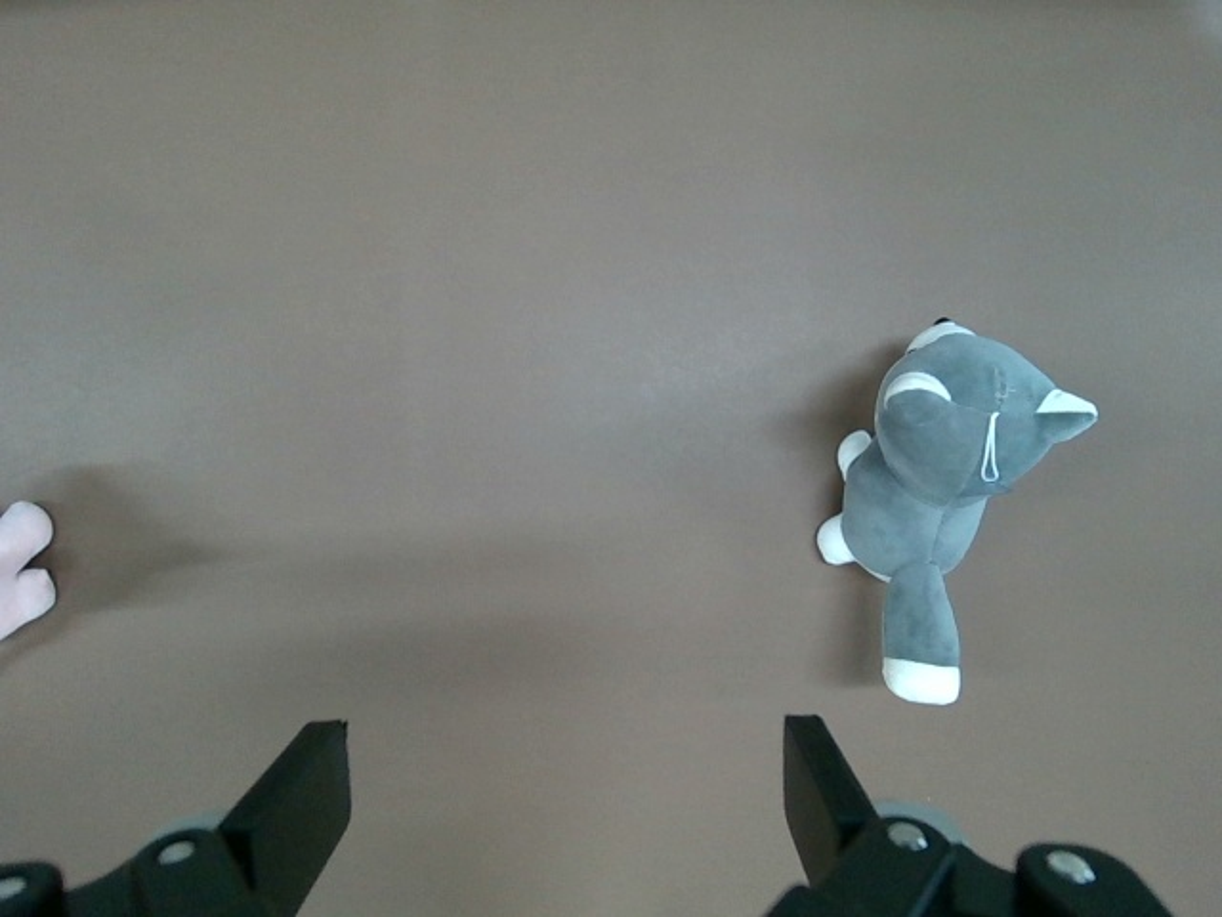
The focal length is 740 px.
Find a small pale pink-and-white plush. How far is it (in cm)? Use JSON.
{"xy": [27, 591], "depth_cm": 57.1}
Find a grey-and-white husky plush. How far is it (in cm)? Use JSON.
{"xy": [969, 415], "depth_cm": 47.5}
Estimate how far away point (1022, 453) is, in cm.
48.4
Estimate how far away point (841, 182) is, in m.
0.61
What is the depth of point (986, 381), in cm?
47.6
